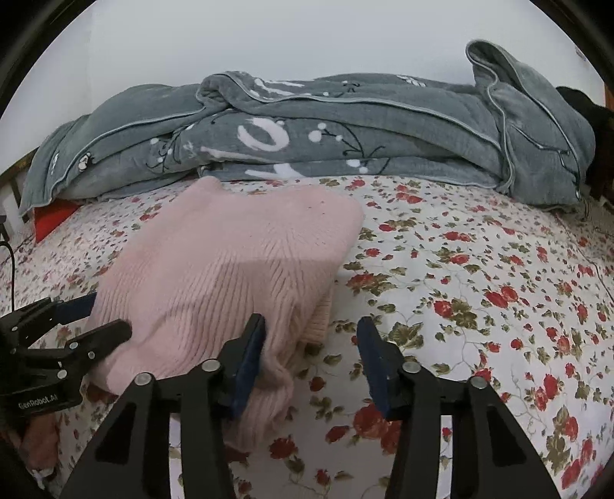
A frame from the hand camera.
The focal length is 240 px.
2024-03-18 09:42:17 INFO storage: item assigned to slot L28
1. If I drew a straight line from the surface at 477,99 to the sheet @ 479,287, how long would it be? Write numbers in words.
Forty-three centimetres
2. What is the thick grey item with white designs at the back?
A folded blanket
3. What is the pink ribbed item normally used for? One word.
Wearing
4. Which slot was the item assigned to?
L28
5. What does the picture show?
Black gripper fingers reach toward a pink ribbed garment on a floral sheet, with a grey patterned blanket bunched up behind it.
